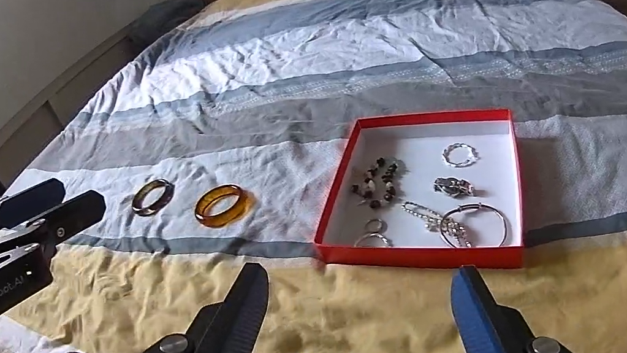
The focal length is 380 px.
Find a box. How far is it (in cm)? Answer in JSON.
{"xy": [417, 140], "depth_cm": 50.0}
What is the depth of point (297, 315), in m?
0.347
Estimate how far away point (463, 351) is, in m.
0.281
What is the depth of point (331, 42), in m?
0.894
